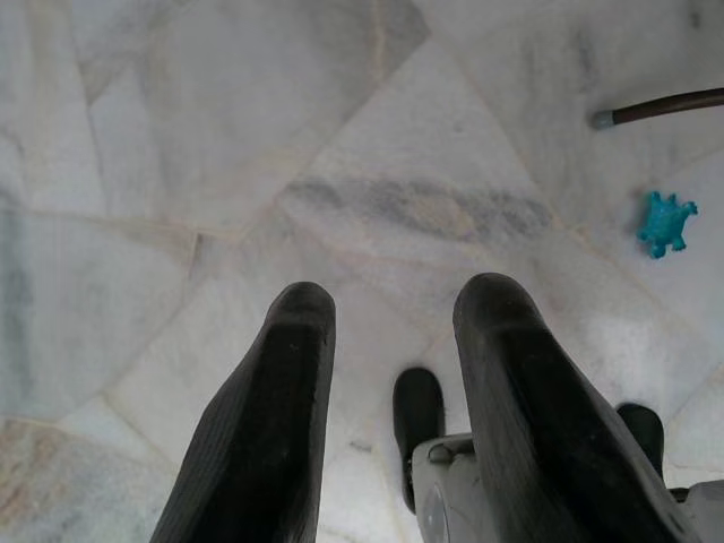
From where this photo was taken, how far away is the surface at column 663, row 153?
25.9in
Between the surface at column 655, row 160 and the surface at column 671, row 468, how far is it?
17.1in
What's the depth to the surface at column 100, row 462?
26.0in
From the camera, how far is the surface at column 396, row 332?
25.9in
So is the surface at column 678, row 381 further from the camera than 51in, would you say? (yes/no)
no
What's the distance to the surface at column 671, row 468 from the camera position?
24.9in
